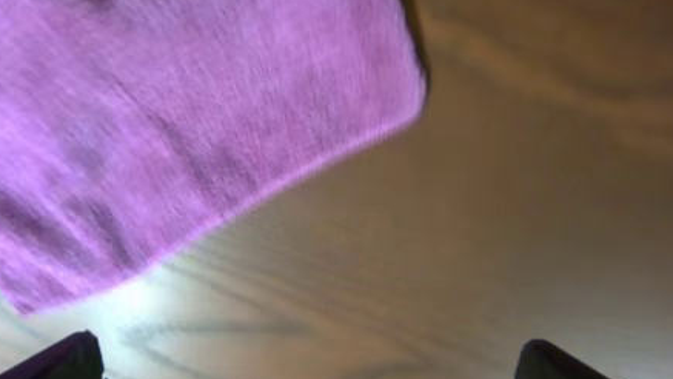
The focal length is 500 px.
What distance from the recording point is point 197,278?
11.71 inches

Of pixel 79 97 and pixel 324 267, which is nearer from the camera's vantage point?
pixel 79 97

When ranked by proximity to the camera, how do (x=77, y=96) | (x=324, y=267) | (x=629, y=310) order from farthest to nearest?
(x=629, y=310) > (x=324, y=267) > (x=77, y=96)

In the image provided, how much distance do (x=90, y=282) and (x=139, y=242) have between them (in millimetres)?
39

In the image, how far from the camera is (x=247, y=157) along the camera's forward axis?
0.892ft

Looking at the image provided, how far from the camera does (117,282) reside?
287 millimetres

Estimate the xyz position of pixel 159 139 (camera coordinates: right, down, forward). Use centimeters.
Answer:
(-9.5, -2.7, 26.3)

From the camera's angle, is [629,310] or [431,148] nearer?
[431,148]

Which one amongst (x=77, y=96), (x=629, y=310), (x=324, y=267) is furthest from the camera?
(x=629, y=310)

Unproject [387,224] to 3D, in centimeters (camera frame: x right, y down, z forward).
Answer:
(2.9, 2.0, 29.7)

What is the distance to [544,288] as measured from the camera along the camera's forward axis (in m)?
0.320

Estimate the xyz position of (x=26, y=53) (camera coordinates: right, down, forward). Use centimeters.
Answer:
(-15.9, -7.0, 24.5)

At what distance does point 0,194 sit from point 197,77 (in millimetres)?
130

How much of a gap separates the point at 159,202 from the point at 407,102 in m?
0.147

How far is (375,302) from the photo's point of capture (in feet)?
1.029

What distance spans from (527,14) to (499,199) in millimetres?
102

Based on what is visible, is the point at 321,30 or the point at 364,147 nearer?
the point at 321,30

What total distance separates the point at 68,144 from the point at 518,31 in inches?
9.66

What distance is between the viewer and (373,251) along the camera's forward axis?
301mm

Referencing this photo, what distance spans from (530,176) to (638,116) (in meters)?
0.066

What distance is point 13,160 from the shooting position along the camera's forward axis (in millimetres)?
259

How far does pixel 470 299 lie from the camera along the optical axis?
318 millimetres

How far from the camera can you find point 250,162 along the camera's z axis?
0.273 meters
